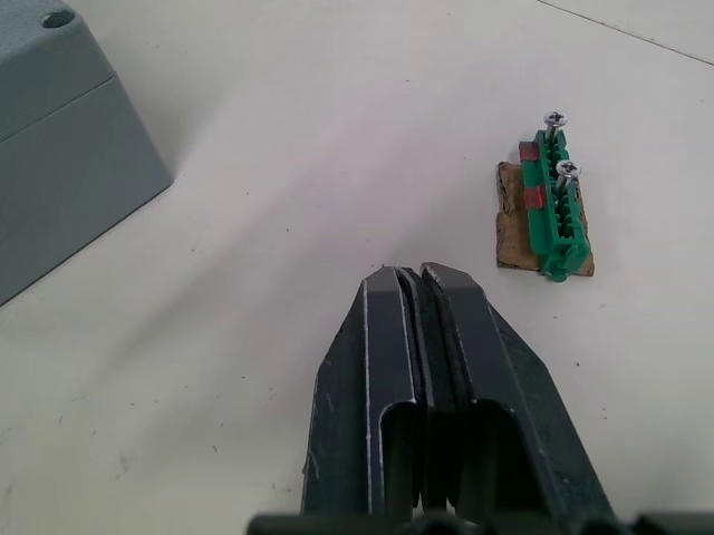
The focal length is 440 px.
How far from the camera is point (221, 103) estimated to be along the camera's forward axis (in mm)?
163

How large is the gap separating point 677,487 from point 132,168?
162 mm

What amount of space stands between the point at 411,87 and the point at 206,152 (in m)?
0.08

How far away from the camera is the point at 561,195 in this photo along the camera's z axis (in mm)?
121

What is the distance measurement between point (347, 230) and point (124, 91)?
7.2 cm

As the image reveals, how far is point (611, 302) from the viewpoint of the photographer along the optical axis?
120 millimetres

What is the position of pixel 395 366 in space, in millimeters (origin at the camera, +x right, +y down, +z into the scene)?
(6, 15, 63)

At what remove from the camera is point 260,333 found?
0.12m

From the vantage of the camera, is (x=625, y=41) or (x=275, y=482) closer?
(x=275, y=482)

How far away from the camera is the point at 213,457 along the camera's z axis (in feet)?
0.33

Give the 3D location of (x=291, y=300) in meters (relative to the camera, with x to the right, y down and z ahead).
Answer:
(-0.018, 0.010, 0.120)

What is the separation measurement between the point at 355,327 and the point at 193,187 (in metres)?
0.10

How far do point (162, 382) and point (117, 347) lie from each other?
1.7 cm

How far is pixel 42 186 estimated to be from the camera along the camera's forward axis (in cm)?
11.6

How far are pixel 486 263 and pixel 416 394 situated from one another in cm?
7.5

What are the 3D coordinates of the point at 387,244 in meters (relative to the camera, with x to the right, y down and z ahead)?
(0.009, -0.006, 0.129)

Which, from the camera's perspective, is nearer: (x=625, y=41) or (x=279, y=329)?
(x=279, y=329)

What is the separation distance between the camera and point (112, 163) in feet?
0.41

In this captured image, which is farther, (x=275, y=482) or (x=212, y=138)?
(x=212, y=138)

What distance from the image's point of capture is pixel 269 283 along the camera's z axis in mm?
123

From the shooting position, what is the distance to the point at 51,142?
0.11 m
